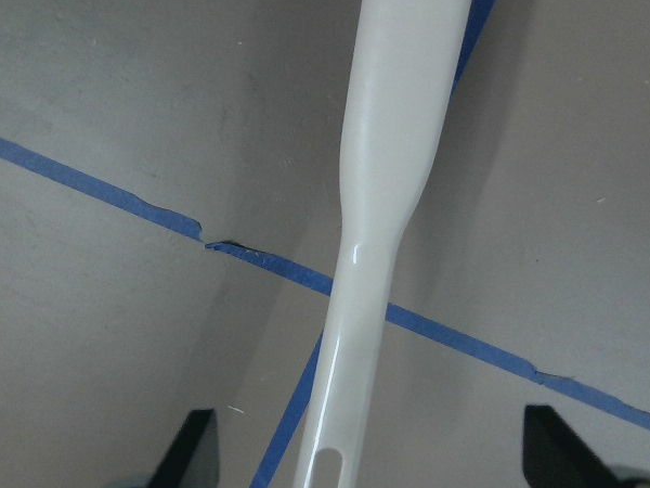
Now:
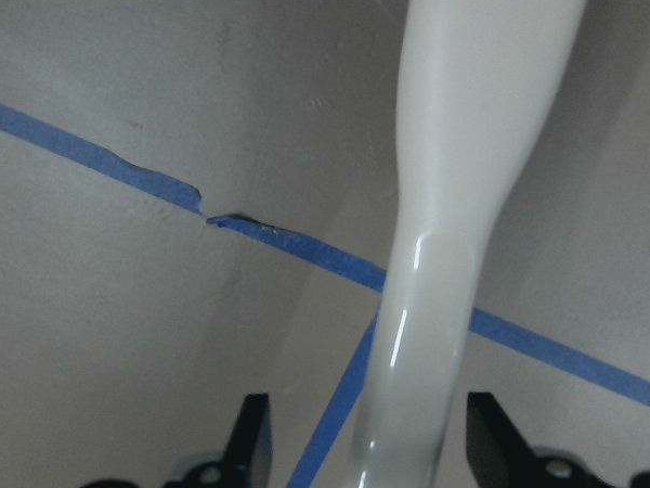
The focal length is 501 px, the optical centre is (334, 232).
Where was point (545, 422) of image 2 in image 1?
[458, 396]
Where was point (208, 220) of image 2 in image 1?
[206, 245]
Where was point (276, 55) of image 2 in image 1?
[259, 129]
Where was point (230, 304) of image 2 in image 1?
[220, 310]
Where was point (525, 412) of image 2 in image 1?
[443, 389]
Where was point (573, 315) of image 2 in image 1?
[471, 312]
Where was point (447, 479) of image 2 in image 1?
[388, 448]
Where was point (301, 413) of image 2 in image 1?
[274, 398]
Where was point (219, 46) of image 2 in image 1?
[219, 122]
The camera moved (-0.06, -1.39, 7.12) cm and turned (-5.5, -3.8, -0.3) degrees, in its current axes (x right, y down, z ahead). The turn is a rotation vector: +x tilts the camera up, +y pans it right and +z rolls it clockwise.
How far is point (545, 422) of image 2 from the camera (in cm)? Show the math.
In image 1: (458, 396)
Lens distortion: small
Corrected for the turn = (458, 396) rotated by (5.5, 3.8, 0.3) degrees = (489, 347)
Shift in y = 347 − 422 = -75 px
Pixels from centre = 347 − 232 = 115 px
Depth = (focal length × move down − pixels from centre × move ahead) / shift = (501 × (-1.39) − 115 × 7.12) / (-75) = (-696.39 − 818.8) / (-75) = -1515.19 / (-75) = 20.2 cm
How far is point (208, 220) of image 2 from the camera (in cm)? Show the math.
In image 1: (206, 245)
Lens distortion: small
Corrected for the turn = (206, 245) rotated by (5.5, 3.8, 0.3) degrees = (241, 196)
Shift in x = 241 − 208 = 33 px
Pixels from centre = 241 − 334 = -93 px
Depth = (focal length × move right − pixels from centre × move ahead) / shift = (501 × (-0.06) − (-93) × 7.12) / 33 = (-30.06 − (-662.16)) / 33 = 632.1 / 33 = 19.2 cm
